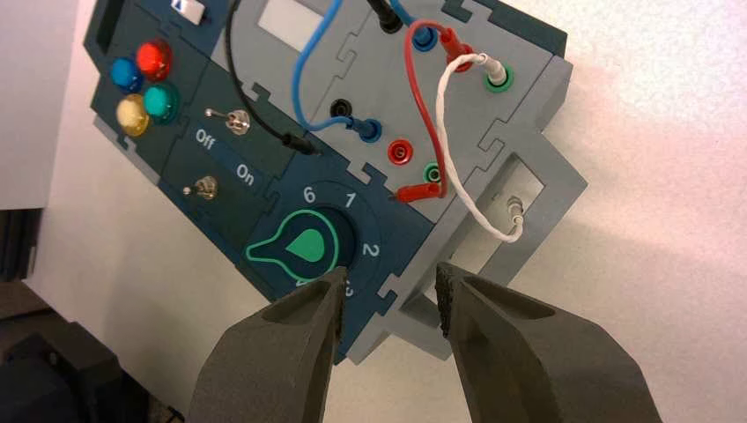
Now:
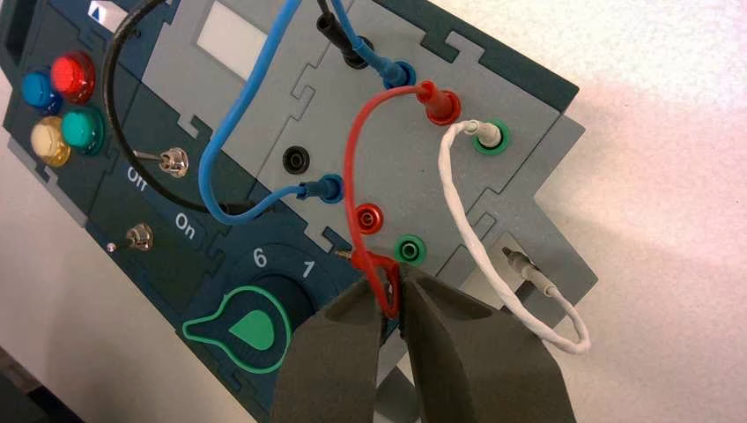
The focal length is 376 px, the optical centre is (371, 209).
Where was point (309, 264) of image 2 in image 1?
[351, 196]
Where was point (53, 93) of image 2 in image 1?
[135, 76]
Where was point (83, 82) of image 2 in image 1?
[161, 64]
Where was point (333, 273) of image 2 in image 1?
[371, 202]
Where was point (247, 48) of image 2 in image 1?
[301, 24]
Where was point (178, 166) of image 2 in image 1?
[240, 125]
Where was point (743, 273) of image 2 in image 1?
[724, 203]
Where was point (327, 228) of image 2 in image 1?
[366, 164]
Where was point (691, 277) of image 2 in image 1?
[680, 209]
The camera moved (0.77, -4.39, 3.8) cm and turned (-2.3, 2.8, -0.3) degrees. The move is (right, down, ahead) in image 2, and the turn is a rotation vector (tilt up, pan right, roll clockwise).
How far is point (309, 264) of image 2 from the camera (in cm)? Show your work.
Same point in image 1: (351, 196)
Lens distortion: small
With the camera's turn undone = (351, 196) rotated by (2.3, -2.8, 0.3) degrees = (333, 181)
Disparity in y = 181 - 264 = -83 px
Pixels from centre = 181 - 209 = -28 px
Depth = (focal length * move down - pixels from centre * move ahead) / disparity = (376 * (-4.39) - (-28) * 3.8) / (-83) = (-1650.64 - (-106.4)) / (-83) = -1544.24 / (-83) = 18.6 cm
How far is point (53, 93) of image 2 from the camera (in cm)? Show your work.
Same point in image 1: (135, 76)
Lens distortion: small
With the camera's turn undone = (135, 76) rotated by (2.3, -2.8, 0.3) degrees = (105, 53)
Disparity in x = 105 - 53 = 52 px
Pixels from centre = 105 - 371 = -266 px
Depth = (focal length * move right - pixels from centre * move ahead) / disparity = (376 * 0.77 - (-266) * 3.8) / 52 = (289.52 - (-1010.8)) / 52 = 1300.32 / 52 = 25.0 cm
